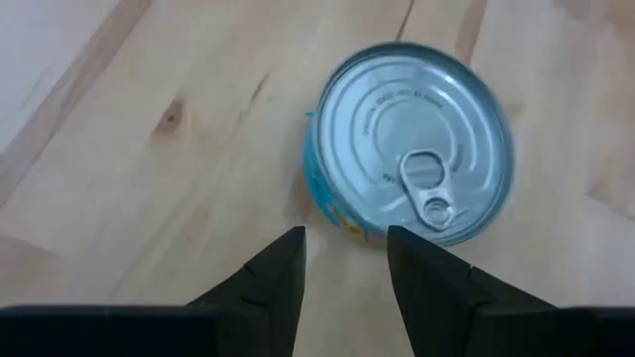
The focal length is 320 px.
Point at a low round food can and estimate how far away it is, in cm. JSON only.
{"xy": [409, 149], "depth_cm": 12.5}
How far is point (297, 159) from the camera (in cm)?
14.8
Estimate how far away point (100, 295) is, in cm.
11.8
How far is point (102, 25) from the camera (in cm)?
14.3
